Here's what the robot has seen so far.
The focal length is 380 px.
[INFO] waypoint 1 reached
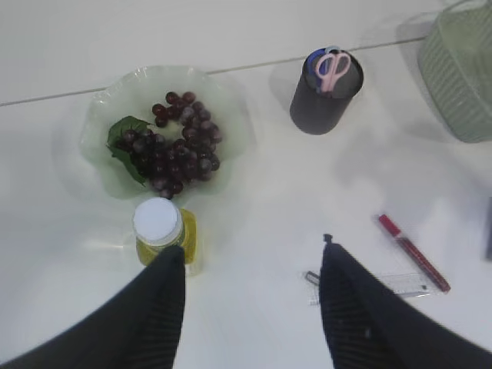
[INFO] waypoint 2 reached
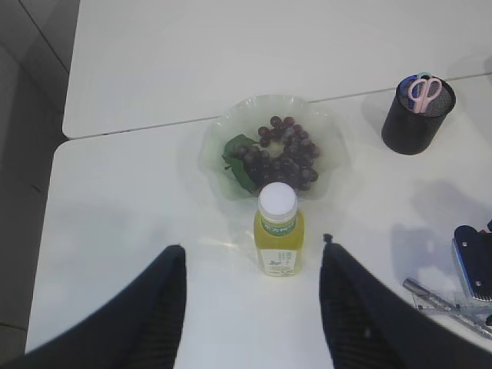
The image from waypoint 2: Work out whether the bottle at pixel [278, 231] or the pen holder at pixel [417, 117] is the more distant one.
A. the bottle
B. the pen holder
B. the pen holder
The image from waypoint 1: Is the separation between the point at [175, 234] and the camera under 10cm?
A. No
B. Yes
A. No
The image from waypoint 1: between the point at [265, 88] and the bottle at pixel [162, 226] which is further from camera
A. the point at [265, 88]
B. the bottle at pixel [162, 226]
A. the point at [265, 88]
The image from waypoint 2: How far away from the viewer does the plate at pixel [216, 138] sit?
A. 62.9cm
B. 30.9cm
A. 62.9cm
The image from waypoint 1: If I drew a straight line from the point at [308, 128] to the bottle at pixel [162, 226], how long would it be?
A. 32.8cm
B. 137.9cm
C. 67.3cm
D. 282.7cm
A. 32.8cm
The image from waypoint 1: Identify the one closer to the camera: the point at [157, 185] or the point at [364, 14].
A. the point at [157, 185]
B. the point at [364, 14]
A. the point at [157, 185]
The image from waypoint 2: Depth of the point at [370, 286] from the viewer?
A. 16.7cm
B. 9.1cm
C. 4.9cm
B. 9.1cm
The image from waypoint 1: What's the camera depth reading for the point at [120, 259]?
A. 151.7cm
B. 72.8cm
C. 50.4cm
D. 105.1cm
C. 50.4cm
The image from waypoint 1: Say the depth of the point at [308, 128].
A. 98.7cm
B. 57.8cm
B. 57.8cm
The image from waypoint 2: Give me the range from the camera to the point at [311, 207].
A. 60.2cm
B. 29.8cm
A. 60.2cm
